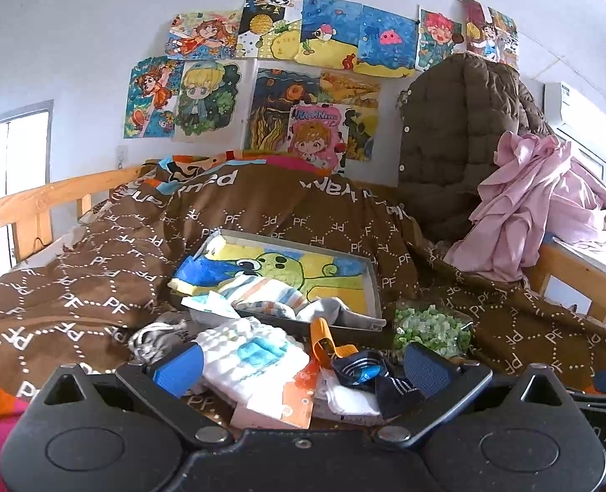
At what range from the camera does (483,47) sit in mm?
1083

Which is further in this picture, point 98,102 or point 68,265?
point 98,102

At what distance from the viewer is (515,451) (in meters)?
0.04

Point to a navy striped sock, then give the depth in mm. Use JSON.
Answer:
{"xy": [367, 370], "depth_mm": 323}

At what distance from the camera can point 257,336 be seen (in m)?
0.34

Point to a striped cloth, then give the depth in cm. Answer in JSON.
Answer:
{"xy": [259, 295], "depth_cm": 49.9}

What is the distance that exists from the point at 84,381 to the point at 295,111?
1.22 m

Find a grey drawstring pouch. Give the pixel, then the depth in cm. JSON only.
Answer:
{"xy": [155, 337], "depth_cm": 34.0}

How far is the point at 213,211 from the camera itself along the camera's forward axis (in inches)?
28.46

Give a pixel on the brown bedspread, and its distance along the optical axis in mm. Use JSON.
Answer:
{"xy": [92, 275], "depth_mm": 398}

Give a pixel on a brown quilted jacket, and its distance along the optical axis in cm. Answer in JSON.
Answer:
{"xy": [458, 150], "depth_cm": 82.0}

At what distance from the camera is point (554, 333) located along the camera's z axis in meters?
0.35

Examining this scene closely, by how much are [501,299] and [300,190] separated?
1.824ft

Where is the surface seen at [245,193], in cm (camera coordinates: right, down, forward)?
(-14.8, -13.6, 78.6)

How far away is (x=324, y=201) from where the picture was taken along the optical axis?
821 mm

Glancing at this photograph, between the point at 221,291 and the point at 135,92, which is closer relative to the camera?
the point at 221,291

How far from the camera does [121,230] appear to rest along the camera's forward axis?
0.59 m

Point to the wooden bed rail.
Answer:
(582, 270)

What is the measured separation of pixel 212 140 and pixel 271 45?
47.0cm

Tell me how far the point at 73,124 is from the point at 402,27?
1556 mm

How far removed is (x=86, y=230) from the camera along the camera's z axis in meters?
0.56

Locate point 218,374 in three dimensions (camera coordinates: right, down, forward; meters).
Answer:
(-0.083, 0.125, 0.280)

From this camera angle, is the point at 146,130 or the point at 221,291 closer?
the point at 221,291
